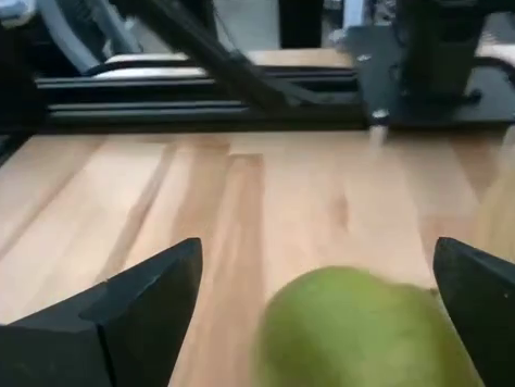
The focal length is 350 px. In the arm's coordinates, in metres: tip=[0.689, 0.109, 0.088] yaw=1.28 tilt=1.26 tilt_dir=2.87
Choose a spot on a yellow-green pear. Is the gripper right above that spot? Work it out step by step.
Yellow-green pear: at (353, 328)
Going straight down, the gripper lands at: (319, 275)
Gap right in the image ≈ 0.008 m
Gap up in the image ≈ -0.021 m
Image right, in the arm's axes = (cos(yaw), sin(yaw)) = (cos(1.28), sin(1.28)) = (0.287, 0.958)
Image up, in the arm's axes = (-sin(yaw), cos(yaw)) = (-0.958, 0.287)
Move = gap right × image right + gap up × image up = 0.008 × (0.287, 0.958) + (-0.021) × (-0.958, 0.287) = (0.022, 0.002) m
Goal = tip + move = (0.689, 0.109) + (0.022, 0.002) = (0.711, 0.111) m
Length of the move = √(0.022² + 0.002²) = 0.022 m
Lined up (within 0.02 m)? 0.022 ≥ 0.02, so no
